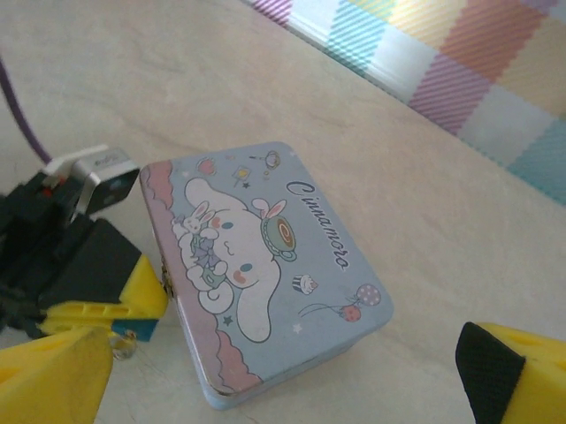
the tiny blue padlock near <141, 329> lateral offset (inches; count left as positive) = 3.4
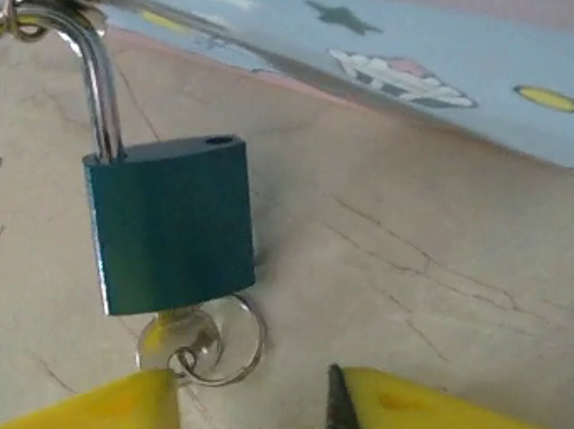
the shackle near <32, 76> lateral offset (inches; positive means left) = 2.0
